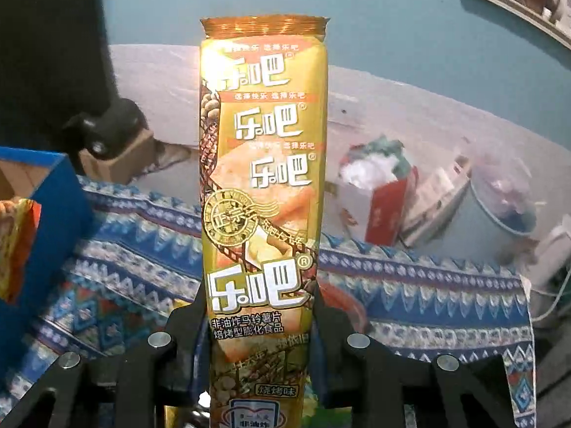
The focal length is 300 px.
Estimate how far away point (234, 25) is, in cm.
8.2
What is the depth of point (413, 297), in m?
0.323
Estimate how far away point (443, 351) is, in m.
0.285
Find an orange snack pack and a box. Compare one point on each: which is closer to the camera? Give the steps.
Orange snack pack: pixel (262, 122), depth ≈ 8.5 cm
Box: pixel (52, 184), depth ≈ 30.1 cm
Comparison: 8.5 < 30.1
Closer to the camera: orange snack pack
